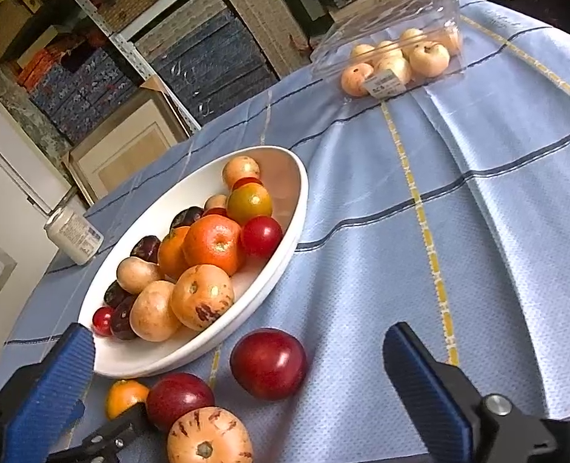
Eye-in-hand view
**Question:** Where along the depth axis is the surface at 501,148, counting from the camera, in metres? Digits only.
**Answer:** 0.23

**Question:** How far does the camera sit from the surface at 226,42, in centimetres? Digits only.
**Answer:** 124

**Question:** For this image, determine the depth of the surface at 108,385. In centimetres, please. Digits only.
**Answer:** 28

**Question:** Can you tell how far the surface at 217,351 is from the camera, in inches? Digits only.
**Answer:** 10

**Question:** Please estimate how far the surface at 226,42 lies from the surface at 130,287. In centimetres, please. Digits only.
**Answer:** 120

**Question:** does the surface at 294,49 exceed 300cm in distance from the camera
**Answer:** No.

